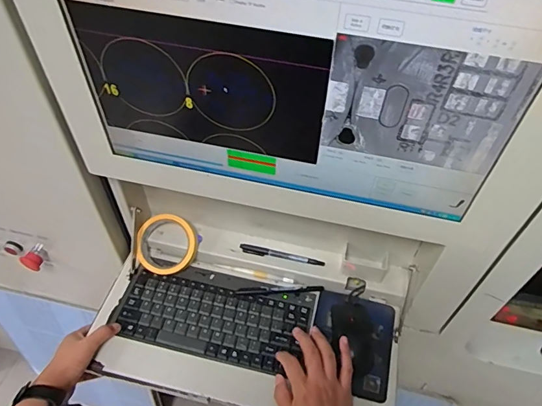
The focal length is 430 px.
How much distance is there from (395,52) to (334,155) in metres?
0.129

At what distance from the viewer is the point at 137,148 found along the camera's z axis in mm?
513

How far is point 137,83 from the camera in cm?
49.4

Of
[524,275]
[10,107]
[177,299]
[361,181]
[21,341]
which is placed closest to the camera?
[361,181]

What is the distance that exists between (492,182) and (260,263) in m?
0.389

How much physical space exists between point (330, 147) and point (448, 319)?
1.181 ft

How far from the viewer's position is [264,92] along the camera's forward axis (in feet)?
1.322

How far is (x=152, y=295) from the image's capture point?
68.1 cm

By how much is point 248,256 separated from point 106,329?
0.773 feet

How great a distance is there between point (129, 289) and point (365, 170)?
1.425 feet

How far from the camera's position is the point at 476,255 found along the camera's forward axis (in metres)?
0.509

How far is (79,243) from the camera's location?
1439 mm

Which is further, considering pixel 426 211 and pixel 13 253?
pixel 13 253

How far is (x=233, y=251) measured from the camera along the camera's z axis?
70.2 cm

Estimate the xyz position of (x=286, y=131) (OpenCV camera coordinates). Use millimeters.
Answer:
(15, -72, 430)

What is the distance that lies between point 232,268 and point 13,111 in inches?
33.81

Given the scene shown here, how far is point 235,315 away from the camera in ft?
2.178

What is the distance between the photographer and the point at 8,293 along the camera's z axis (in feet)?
3.263

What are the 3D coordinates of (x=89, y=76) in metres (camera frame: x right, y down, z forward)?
(-0.185, -0.130, 0.441)

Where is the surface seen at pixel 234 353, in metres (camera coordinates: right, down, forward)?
(-0.053, 0.216, 0.624)

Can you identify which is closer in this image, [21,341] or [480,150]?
[480,150]

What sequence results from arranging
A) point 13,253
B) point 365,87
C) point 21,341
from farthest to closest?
point 21,341 > point 13,253 > point 365,87

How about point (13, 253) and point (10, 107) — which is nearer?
point (13, 253)
